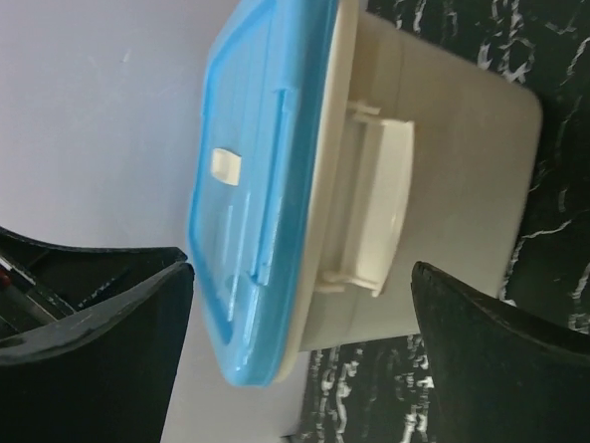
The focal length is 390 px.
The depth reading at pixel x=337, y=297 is 8 inches.
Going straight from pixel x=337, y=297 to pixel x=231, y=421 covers 19 inches.
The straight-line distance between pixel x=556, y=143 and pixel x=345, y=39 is 7 inches.
